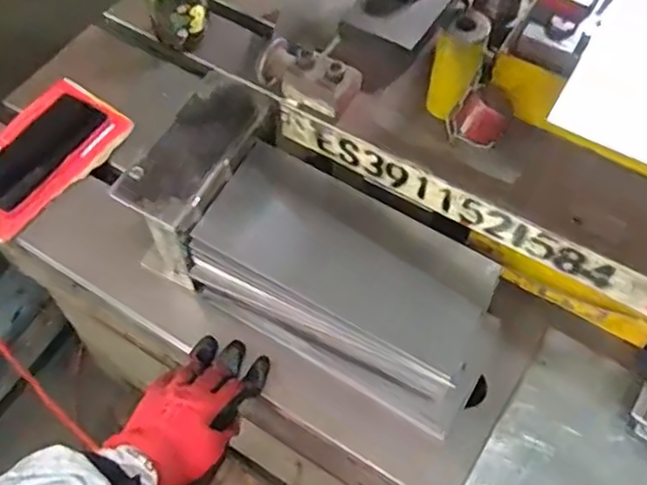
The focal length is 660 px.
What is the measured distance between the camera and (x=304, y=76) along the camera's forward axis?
59.7 cm

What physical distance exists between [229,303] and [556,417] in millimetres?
324

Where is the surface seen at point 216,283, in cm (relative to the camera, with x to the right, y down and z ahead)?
(-10.2, 4.0, 63.2)

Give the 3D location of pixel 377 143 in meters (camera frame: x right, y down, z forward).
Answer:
(0.050, -0.091, 0.607)

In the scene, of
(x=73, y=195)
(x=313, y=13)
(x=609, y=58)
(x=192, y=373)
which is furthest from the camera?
(x=313, y=13)

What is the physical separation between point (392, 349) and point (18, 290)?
1.17 m

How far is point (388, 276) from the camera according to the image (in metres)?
0.61

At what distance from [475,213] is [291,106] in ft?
0.65

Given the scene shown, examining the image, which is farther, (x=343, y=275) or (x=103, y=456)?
(x=343, y=275)

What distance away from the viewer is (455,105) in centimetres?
58.9

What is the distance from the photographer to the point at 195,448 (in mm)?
525

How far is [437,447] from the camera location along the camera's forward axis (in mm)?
590

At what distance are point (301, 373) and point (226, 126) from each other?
246 mm

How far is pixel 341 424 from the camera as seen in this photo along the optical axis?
622 millimetres

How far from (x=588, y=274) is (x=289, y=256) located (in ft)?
0.86

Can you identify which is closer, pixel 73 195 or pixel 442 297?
pixel 442 297

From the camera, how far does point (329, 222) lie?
61.7 centimetres

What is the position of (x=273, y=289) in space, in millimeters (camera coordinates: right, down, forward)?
(-46, 43, 616)

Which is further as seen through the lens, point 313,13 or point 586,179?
point 313,13

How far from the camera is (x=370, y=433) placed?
0.61 metres

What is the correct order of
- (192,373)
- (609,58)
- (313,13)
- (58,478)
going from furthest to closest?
(313,13) > (192,373) > (609,58) > (58,478)

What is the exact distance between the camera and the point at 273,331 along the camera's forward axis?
0.64m
